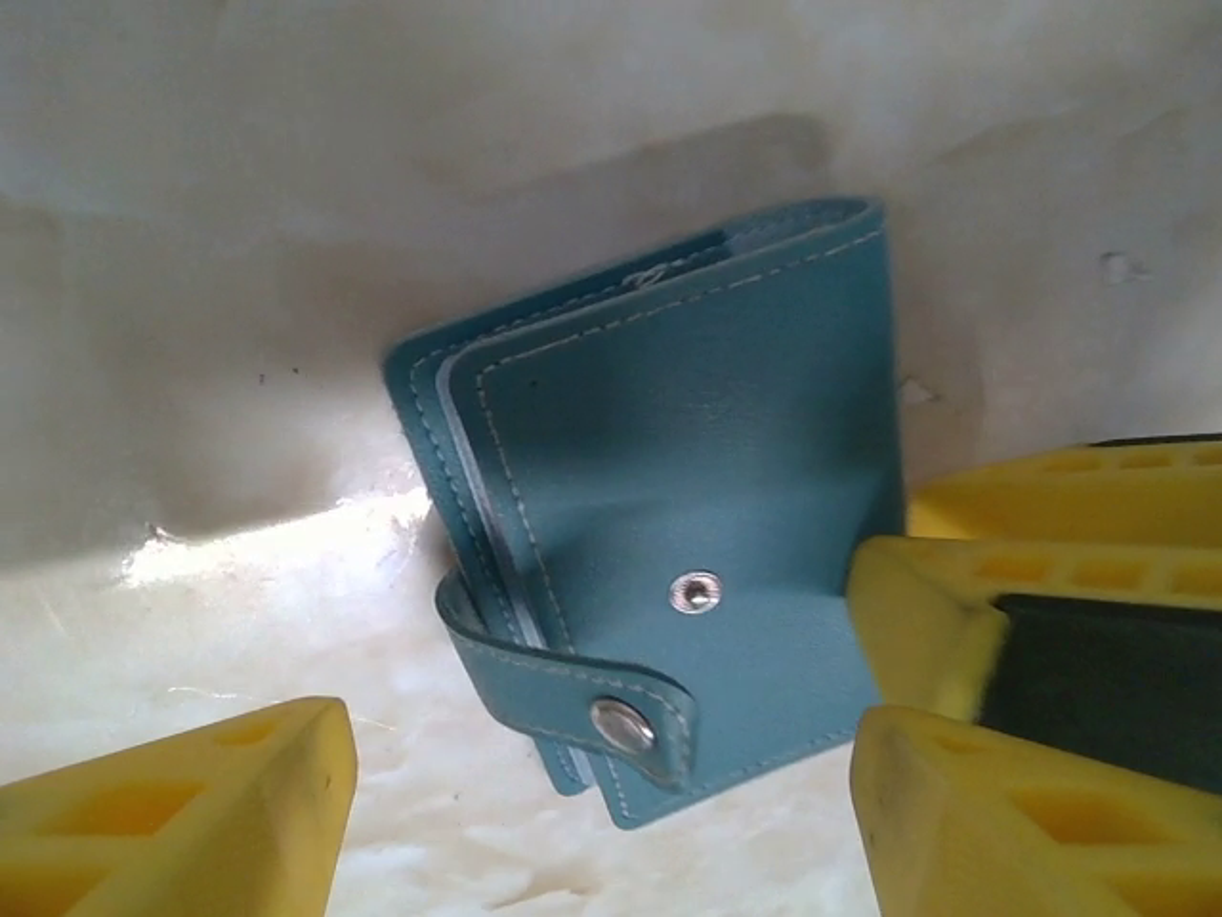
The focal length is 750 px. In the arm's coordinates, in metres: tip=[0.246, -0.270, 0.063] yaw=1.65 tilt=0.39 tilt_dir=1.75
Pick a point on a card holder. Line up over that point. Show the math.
Card holder: pixel (669, 499)
Going straight down, the gripper lands at: (574, 683)
Gap right in the image ~ 0.021 m
Gap up in the image ~ 0.018 m
Image right, in the arm's axes = (cos(yaw), sin(yaw)) = (cos(1.65), sin(1.65)) = (-0.079, 0.997)
Image up, in the arm's axes = (-sin(yaw), cos(yaw)) = (-0.997, -0.079)
Move = gap right * image right + gap up * image up = 0.021 * (-0.079, 0.997) + 0.018 * (-0.997, -0.079) = (-0.020, 0.020) m
Goal = tip + move = (0.246, -0.270) + (-0.020, 0.020) = (0.226, -0.250) m
Length of the move = sqrt((-0.020)**2 + 0.020**2) = 0.028 m
Lined up to begin with (within 0.02 m)? 0.028 >= 0.02, so no
